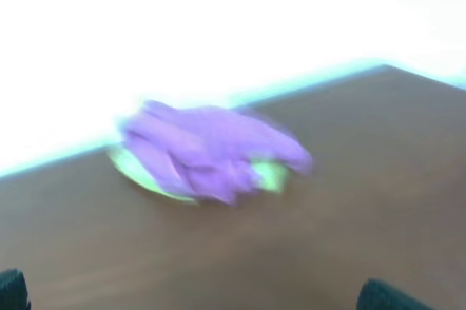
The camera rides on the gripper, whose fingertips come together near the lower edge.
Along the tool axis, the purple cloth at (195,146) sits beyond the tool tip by 329mm.
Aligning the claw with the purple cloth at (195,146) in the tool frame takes 3mm right and 69mm down.
